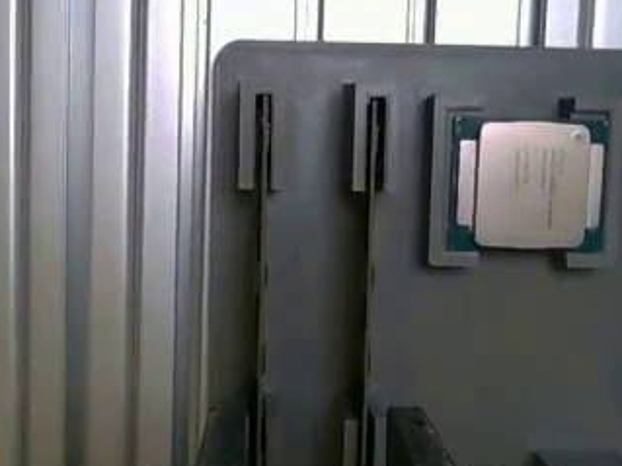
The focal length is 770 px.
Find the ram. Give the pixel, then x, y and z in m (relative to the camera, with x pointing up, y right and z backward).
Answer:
(260,299), at (-0.023, -0.018, -0.264)

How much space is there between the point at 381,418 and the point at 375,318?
35 mm

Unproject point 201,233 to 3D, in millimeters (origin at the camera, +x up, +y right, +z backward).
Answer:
(0, -39, -273)

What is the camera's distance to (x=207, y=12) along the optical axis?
0.27 metres

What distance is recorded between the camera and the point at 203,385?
0.913ft

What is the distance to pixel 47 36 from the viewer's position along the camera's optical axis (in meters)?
0.26

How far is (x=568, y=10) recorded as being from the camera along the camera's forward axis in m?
0.28

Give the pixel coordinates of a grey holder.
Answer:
[507,375]

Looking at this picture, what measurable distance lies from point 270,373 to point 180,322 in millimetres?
37

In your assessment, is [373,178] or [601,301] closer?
[373,178]

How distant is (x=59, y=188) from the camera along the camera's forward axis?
0.875 feet

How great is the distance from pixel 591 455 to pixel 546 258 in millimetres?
73

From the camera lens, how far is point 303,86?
0.860ft

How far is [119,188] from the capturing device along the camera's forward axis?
0.27 meters

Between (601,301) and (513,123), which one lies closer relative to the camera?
(513,123)

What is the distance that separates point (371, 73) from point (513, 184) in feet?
0.20

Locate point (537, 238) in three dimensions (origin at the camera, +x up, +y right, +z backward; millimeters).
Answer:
(-2, 75, -262)

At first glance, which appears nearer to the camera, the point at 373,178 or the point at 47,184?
the point at 373,178

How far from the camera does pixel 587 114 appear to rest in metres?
0.26
